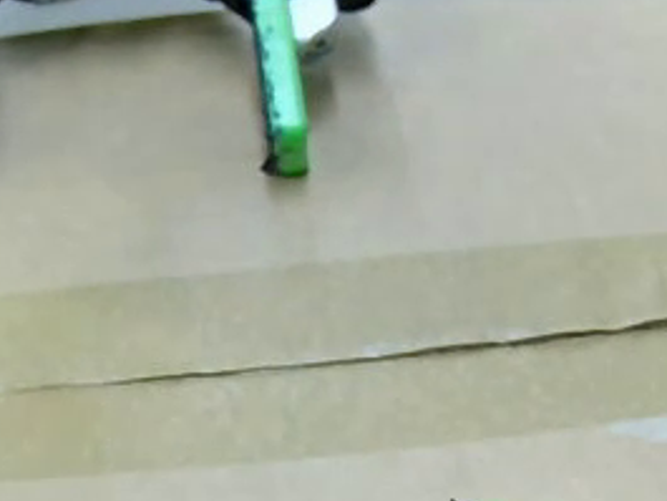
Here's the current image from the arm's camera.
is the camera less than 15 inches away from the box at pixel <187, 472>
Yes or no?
yes
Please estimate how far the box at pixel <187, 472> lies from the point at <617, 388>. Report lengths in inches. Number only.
3.4
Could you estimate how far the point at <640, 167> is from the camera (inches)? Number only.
8.8
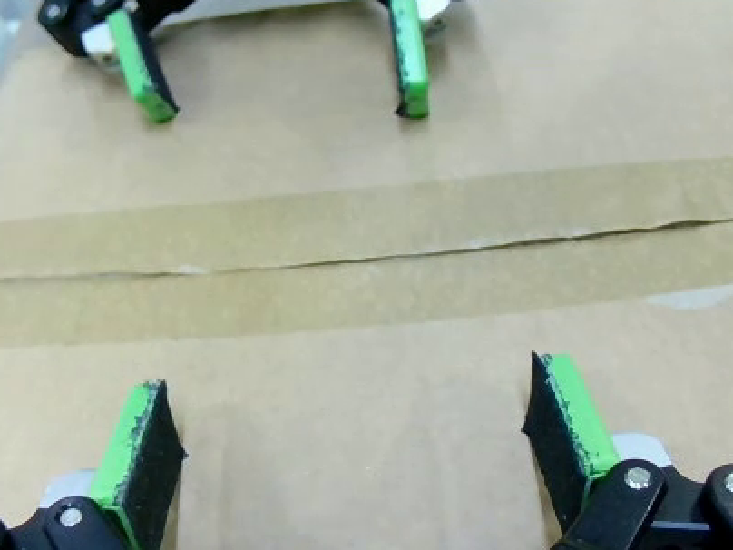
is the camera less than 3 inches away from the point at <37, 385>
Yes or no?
no
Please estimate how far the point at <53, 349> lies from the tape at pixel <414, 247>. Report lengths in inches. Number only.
4.2
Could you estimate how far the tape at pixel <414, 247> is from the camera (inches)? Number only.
7.3
